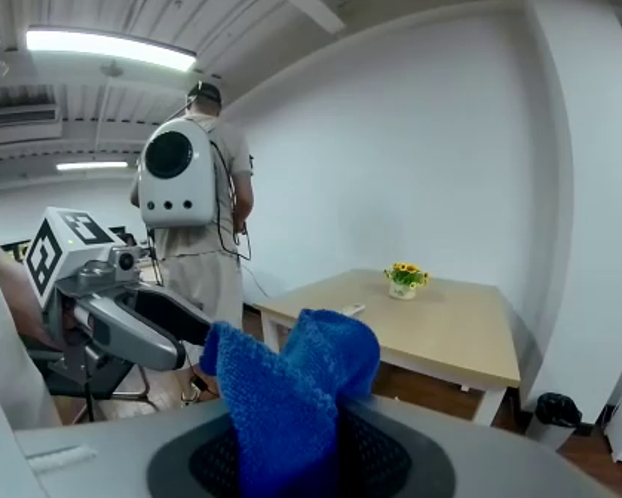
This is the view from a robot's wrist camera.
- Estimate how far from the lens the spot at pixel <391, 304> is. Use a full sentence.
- The spot at pixel <391, 304> is at a depth of 0.94 m.
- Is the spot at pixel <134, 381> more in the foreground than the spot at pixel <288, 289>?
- yes
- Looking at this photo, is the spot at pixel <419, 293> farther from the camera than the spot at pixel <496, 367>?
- yes
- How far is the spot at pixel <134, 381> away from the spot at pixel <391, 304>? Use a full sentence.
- The actual distance between the spot at pixel <134, 381> and the spot at pixel <391, 304> is close to 1.97 m.
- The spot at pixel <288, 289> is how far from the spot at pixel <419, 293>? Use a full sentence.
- From the spot at pixel <419, 293> to the spot at pixel <288, 289> it is 1.50 m.
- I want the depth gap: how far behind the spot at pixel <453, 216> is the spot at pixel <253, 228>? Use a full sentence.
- The front-to-back separation from the spot at pixel <453, 216> back to the spot at pixel <253, 228> is 1.28 m.
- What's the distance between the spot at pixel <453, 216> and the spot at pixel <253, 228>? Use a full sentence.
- As the crow flies, the spot at pixel <453, 216> to the spot at pixel <253, 228> is 2.02 m.
